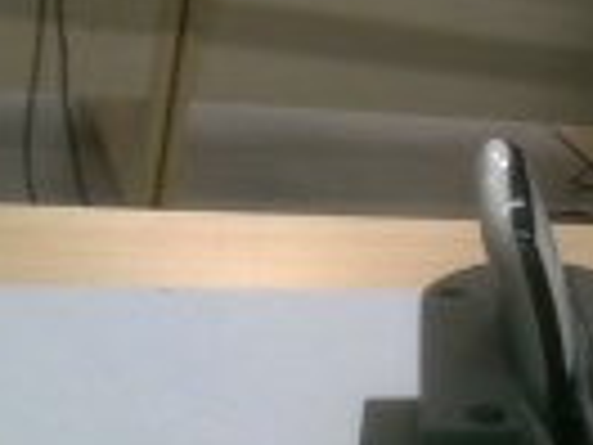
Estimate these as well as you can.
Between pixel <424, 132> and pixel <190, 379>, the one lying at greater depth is pixel <424, 132>.
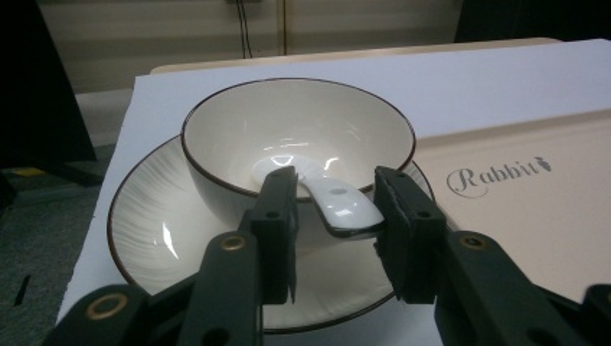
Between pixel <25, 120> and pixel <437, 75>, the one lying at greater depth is pixel <25, 120>.
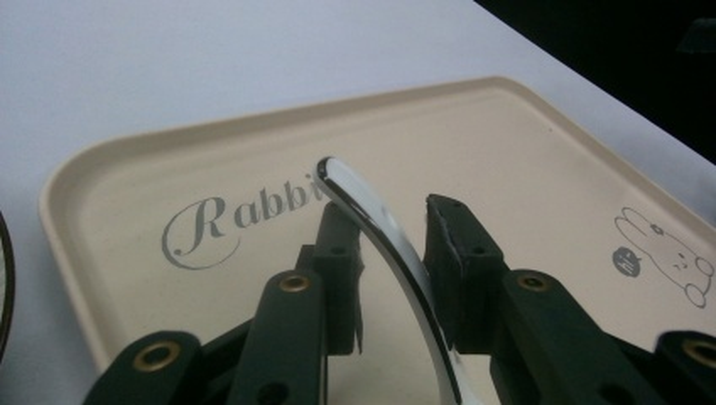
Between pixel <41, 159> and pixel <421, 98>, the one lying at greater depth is pixel <421, 98>.
